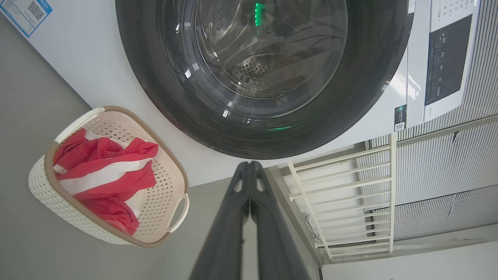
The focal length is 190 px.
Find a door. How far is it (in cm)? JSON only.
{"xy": [156, 77], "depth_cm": 39.2}
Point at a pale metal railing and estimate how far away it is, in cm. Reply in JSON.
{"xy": [342, 186], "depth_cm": 175.1}
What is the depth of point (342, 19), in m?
0.313
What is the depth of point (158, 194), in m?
0.549
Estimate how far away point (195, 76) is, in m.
0.408
